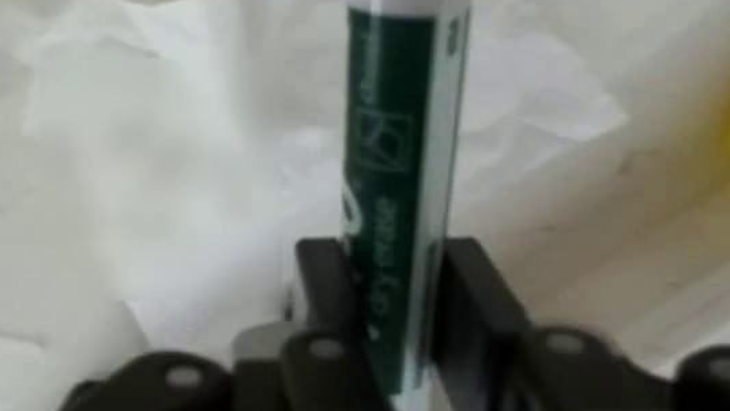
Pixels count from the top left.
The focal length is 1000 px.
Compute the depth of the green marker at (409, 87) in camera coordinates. 0.138 m.
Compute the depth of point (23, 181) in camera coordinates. 0.325 m.
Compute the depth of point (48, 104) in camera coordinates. 0.305 m.
